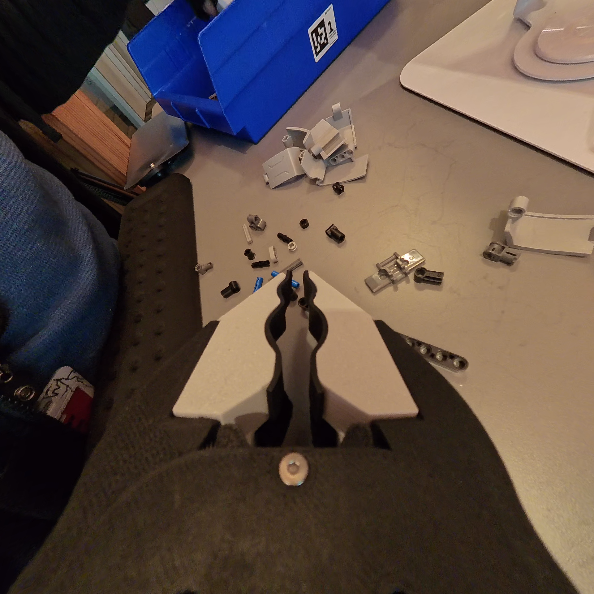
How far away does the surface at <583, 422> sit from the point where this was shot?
10.5 centimetres

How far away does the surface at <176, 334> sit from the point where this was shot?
19.7 centimetres

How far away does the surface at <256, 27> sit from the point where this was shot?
23.0 centimetres

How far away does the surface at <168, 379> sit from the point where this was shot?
7.1 centimetres

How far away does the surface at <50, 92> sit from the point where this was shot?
30.8 centimetres

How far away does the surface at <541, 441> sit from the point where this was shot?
10.8 centimetres

